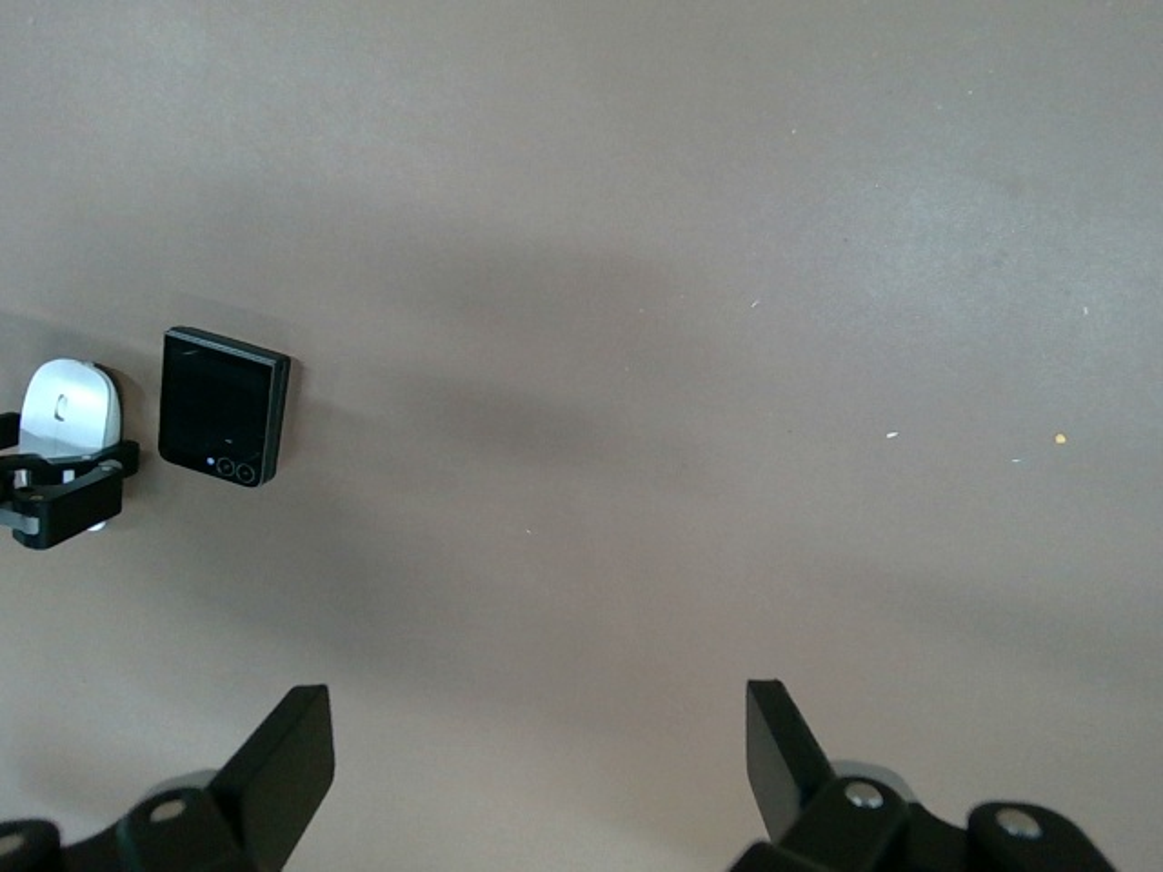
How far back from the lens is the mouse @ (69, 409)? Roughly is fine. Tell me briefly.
Approximately 43 centimeters.
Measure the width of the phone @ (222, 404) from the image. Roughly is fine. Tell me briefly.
Best guess: 8 centimeters.
